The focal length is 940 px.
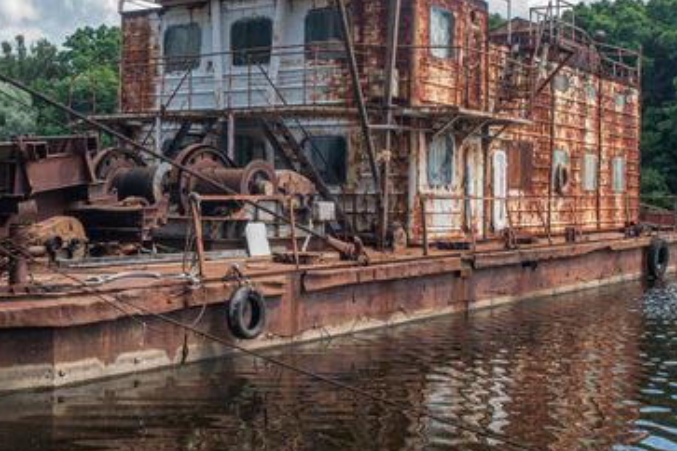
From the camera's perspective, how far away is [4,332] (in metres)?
9.69

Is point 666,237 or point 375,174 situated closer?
point 375,174

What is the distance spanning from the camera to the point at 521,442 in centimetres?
984

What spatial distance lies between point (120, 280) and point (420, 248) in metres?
8.07

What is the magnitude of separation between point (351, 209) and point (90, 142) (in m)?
5.35

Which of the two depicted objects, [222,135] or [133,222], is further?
[222,135]

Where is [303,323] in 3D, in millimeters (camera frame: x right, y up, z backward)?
(-541, -1429, -13929)

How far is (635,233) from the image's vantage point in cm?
2806

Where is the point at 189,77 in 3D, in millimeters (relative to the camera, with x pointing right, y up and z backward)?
(-3088, 3074, -19043)

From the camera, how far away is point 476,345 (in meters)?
15.2

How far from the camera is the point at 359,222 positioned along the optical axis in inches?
702

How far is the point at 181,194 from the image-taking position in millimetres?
15425

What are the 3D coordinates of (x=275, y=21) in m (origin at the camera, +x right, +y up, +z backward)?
(-1.24, 3.99, -18.06)

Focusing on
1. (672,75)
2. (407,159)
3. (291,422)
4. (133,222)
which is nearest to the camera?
(291,422)

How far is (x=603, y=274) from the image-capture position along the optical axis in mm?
24519

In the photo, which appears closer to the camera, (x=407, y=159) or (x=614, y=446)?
(x=614, y=446)

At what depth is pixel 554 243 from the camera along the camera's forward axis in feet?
73.7

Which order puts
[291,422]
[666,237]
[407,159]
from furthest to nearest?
[666,237]
[407,159]
[291,422]

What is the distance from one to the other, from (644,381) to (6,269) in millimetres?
8578

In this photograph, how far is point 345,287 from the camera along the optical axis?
14.8 meters

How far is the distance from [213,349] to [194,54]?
28.5 ft

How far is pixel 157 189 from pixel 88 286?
4.42 meters

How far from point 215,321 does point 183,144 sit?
23.2 ft
